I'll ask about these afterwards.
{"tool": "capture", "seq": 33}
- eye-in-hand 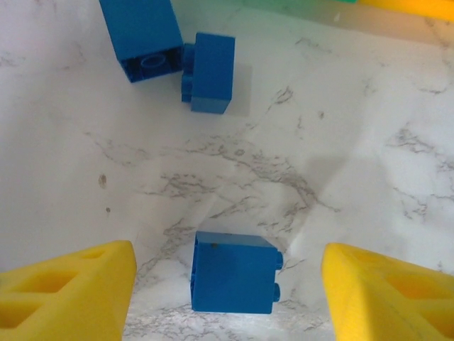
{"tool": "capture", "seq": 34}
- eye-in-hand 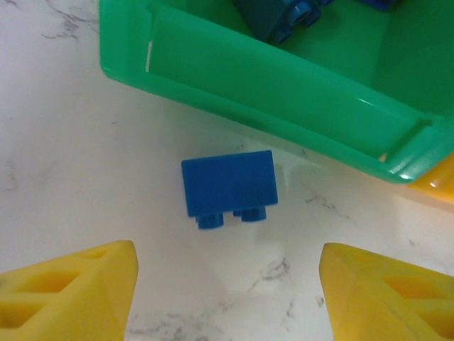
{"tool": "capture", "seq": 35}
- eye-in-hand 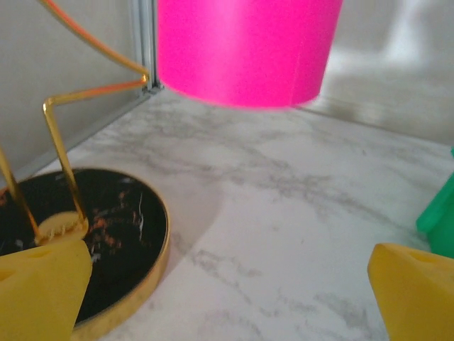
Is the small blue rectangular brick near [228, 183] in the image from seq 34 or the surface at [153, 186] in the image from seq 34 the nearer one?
the small blue rectangular brick near [228, 183] in the image from seq 34
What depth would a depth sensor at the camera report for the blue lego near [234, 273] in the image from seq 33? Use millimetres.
130 mm
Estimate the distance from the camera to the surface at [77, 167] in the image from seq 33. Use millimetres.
151 mm
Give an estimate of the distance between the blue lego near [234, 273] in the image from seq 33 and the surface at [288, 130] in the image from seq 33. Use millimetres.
90 mm
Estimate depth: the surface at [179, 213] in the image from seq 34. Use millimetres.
121 mm
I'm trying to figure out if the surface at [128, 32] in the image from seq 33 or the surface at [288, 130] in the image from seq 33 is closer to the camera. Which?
the surface at [128, 32] in the image from seq 33
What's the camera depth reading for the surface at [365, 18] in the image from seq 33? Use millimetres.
181 mm
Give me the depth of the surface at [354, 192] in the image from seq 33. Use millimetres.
175 mm
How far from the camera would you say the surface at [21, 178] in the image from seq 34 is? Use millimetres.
112 mm
